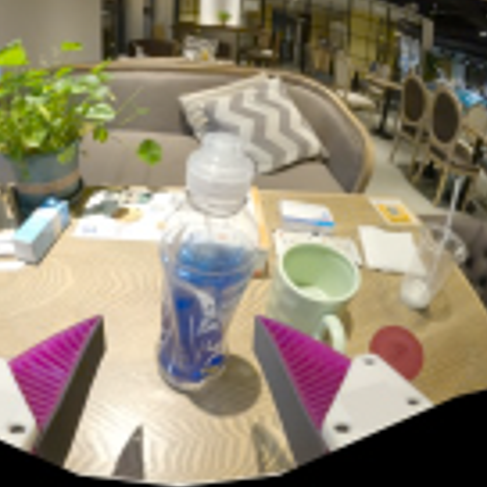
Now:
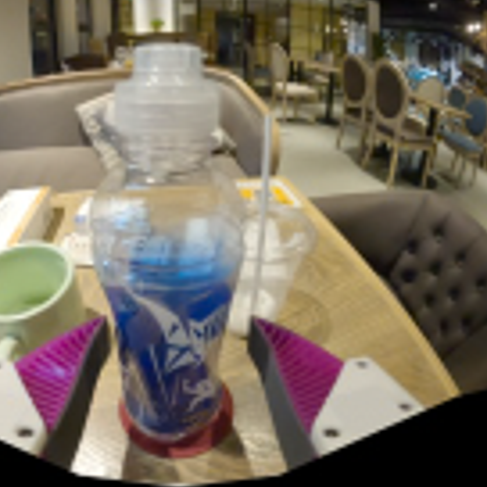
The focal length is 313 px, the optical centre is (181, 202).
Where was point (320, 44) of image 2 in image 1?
[374, 54]
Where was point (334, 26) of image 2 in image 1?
[389, 38]
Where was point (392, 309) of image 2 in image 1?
[476, 300]
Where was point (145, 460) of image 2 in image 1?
hidden
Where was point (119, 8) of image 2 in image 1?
out of view
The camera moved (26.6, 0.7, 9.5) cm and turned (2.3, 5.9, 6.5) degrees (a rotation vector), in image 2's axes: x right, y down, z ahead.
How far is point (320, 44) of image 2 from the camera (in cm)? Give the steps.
Same point in image 1: (374, 54)
Lens distortion: too large to triangulate
Depth by eye: about 540.3 cm
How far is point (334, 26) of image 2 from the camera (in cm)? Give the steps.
Same point in image 1: (389, 38)
Lens distortion: too large to triangulate
Depth by eye: about 519.6 cm
